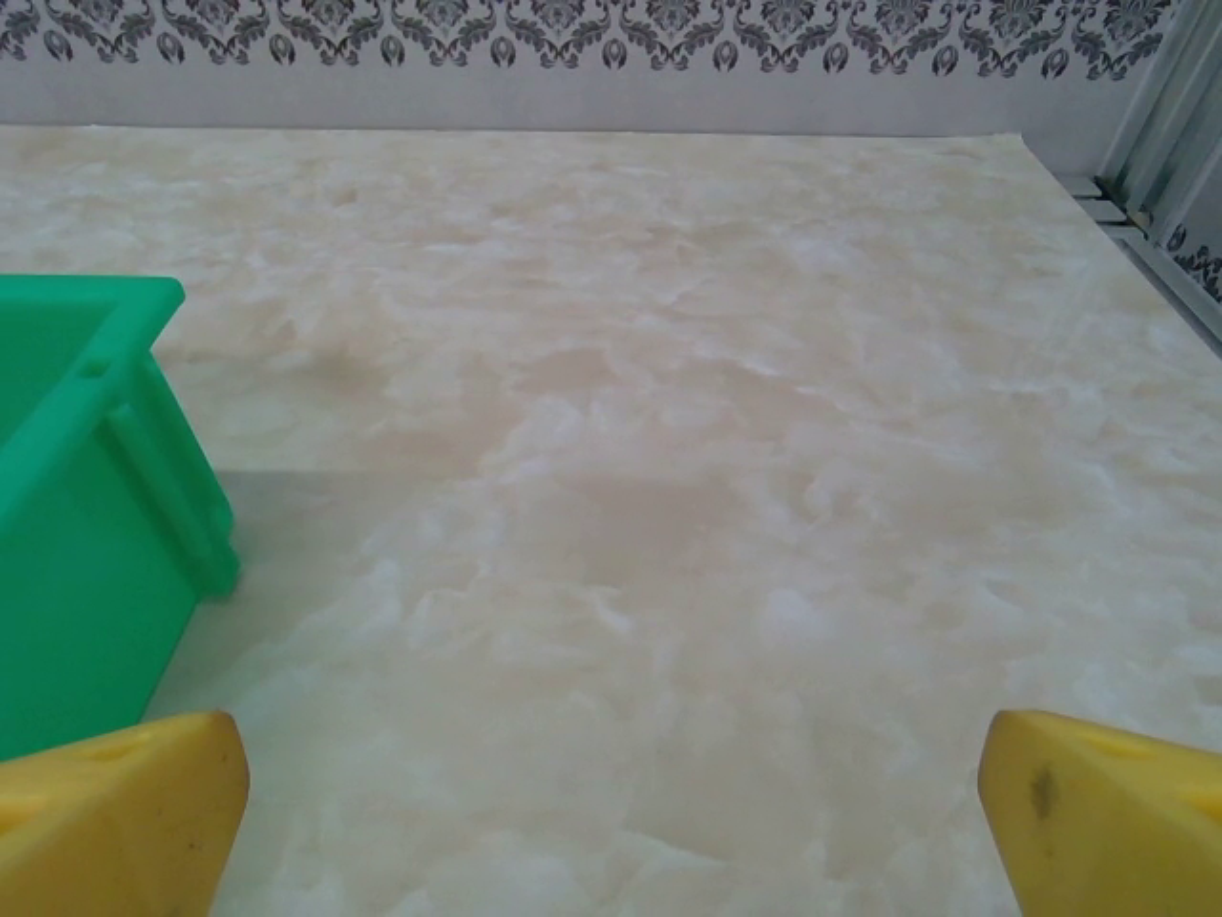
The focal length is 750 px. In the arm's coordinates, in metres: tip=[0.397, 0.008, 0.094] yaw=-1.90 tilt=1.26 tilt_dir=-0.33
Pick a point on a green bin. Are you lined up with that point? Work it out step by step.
Green bin: at (117, 516)
Going straight down, the gripper lands: below the picture
Offset right in the picture ≈ -0.108 m
Offset up in the picture ≈ 0.069 m
Picture right, in the arm's axes = (cos(yaw), sin(yaw)) = (cos(-1.90), sin(-1.90)) = (-0.323, -0.946)
Picture up, in the arm's axes = (-sin(yaw), cos(yaw)) = (0.946, -0.323)
Move = offset right * picture right + offset up * picture up = -0.108 * (-0.323, -0.946) + 0.069 * (0.946, -0.323) = (0.100, 0.080) m
Goal = tip + move = (0.397, 0.008) + (0.100, 0.080) = (0.497, 0.088) m
Length of the move = sqrt(0.100^2 + 0.080^2) = 0.128 m
Lined up (within 0.02 m)? 0.128 >= 0.02, so no
